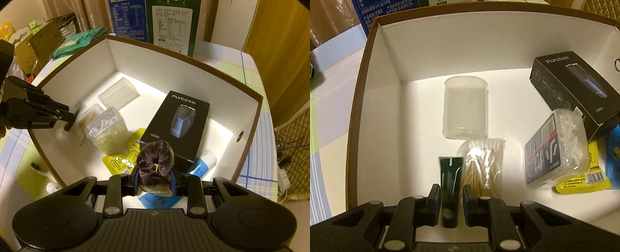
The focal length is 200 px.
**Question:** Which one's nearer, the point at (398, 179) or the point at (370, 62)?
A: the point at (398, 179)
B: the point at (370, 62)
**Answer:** B

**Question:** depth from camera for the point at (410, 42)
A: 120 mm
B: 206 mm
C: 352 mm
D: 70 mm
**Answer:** B

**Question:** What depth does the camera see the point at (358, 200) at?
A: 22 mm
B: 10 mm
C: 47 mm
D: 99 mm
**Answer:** D

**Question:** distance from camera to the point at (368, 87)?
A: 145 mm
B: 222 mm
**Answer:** A

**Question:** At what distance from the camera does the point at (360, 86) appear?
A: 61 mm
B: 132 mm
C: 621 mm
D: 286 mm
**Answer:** B

